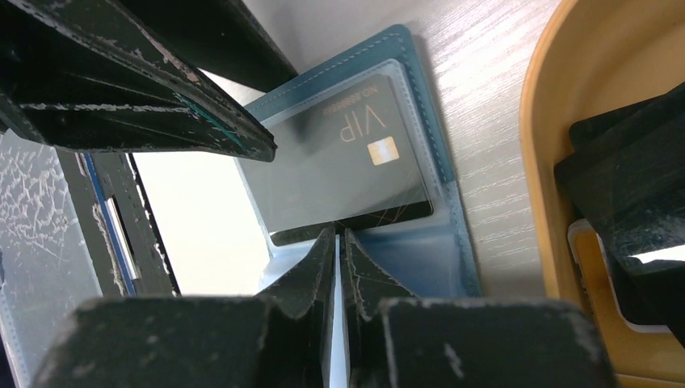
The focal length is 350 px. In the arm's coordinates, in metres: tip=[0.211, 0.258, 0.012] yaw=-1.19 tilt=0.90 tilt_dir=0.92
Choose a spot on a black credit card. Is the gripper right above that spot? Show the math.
Black credit card: pixel (341, 179)
Spot straight below the gripper: (345, 231)
Gap right in the picture ≈ 0.003 m
Gap up in the picture ≈ 0.025 m
Picture right, in the arm's axes = (cos(yaw), sin(yaw)) = (cos(-1.19), sin(-1.19)) = (0.372, -0.928)
Picture up, in the arm's axes = (-sin(yaw), cos(yaw)) = (0.928, 0.372)
Move = gap right × picture right + gap up × picture up = 0.003 × (0.372, -0.928) + 0.025 × (0.928, 0.372) = (0.024, 0.007) m
New position = tip + move = (0.211, 0.258) + (0.024, 0.007) = (0.235, 0.265) m
Distance to move = √(0.024² + 0.007²) = 0.025 m
Lined up (within 0.02 m)? 0.025 ≥ 0.02, so no
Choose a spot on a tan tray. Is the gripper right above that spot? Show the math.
Tan tray: pixel (607, 62)
Spot straight below the gripper: (345, 231)
Gap right in the picture ≈ 0.088 m
Gap up in the picture ≈ 0.061 m
Picture right, in the arm's axes = (cos(yaw), sin(yaw)) = (cos(-1.19), sin(-1.19)) = (0.372, -0.928)
Picture up, in the arm's axes = (-sin(yaw), cos(yaw)) = (0.928, 0.372)
Move = gap right × picture right + gap up × picture up = 0.088 × (0.372, -0.928) + 0.061 × (0.928, 0.372) = (0.089, -0.059) m
New position = tip + move = (0.211, 0.258) + (0.089, -0.059) = (0.300, 0.199) m
Distance to move = √(0.089² + (-0.059)²) = 0.107 m
Lined up (within 0.02 m)? 0.107 ≥ 0.02, so no
